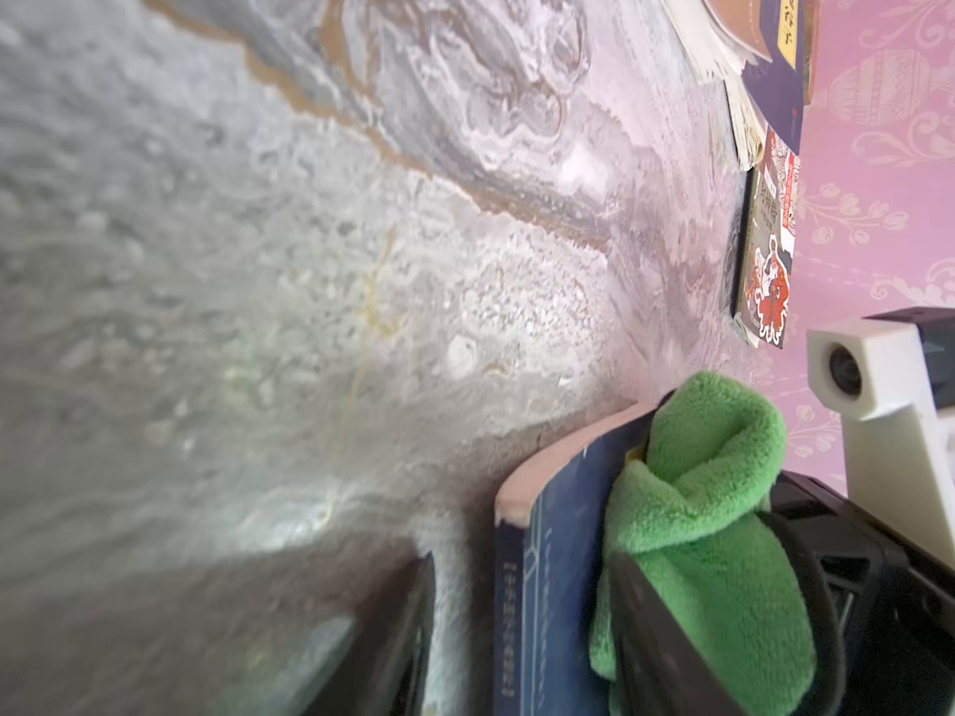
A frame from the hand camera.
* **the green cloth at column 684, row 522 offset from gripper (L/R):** Right by 53 millimetres
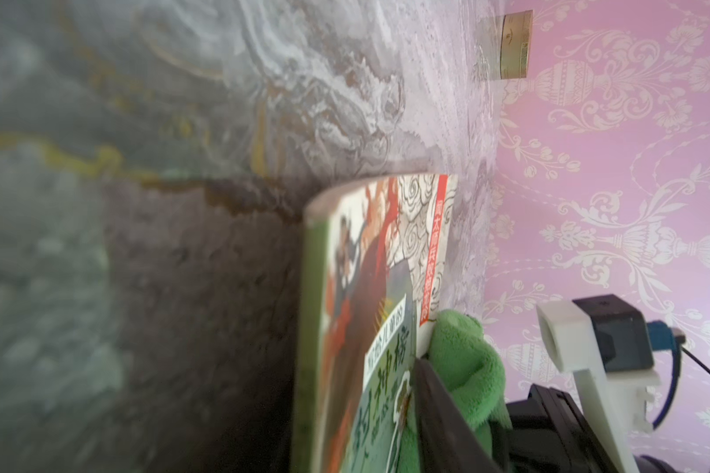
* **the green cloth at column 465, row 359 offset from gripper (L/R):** Right by 64 millimetres
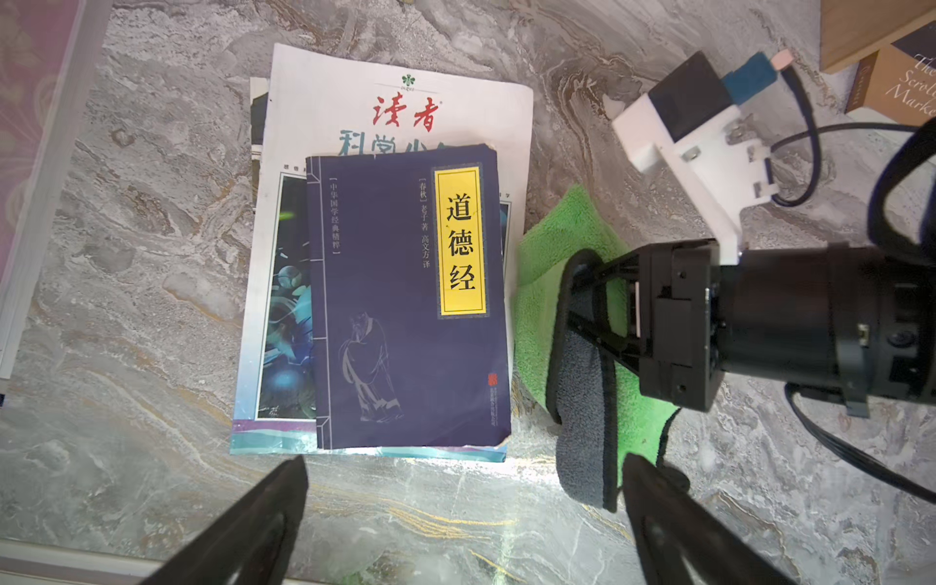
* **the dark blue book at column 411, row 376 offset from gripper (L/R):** Left by 35 millimetres
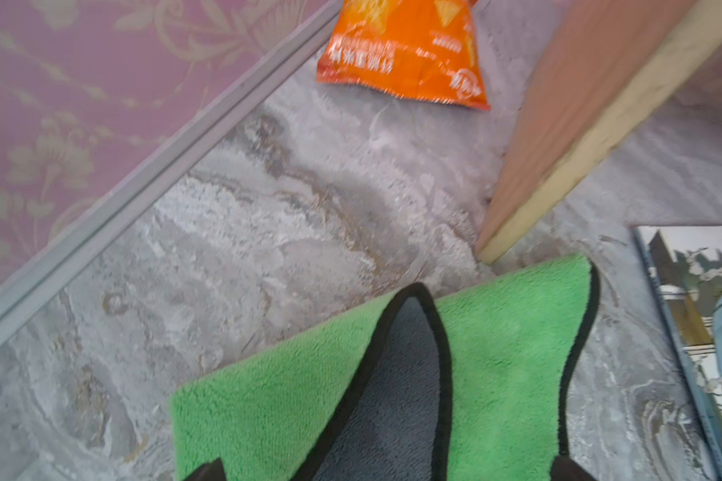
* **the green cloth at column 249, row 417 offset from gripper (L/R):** Left by 64 millimetres
